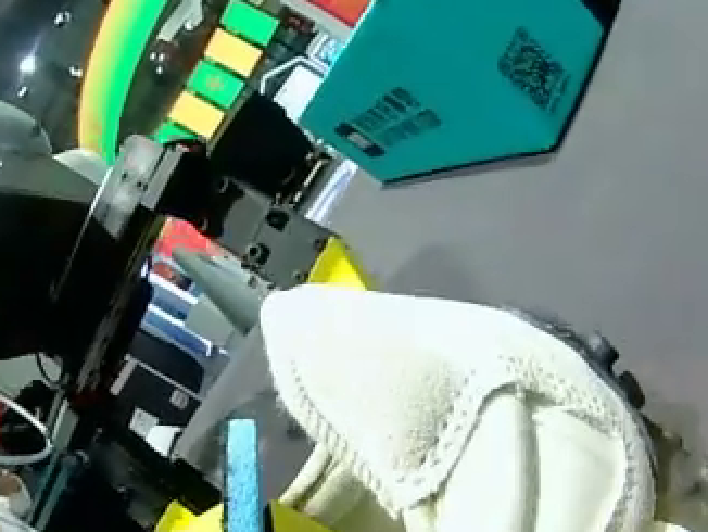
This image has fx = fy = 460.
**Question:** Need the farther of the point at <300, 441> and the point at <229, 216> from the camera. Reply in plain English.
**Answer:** The point at <300, 441> is deeper.

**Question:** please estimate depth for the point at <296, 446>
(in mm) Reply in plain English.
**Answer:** Roughly 351mm.

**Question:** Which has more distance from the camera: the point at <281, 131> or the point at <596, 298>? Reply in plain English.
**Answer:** The point at <281, 131>, it's more distant.

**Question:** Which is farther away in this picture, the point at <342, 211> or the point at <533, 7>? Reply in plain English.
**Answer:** It would be the point at <342, 211>.

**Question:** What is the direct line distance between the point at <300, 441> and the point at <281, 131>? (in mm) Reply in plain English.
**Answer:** Estimated: 5968mm.

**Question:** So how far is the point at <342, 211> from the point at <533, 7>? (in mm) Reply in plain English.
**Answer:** That's roughly 535mm.

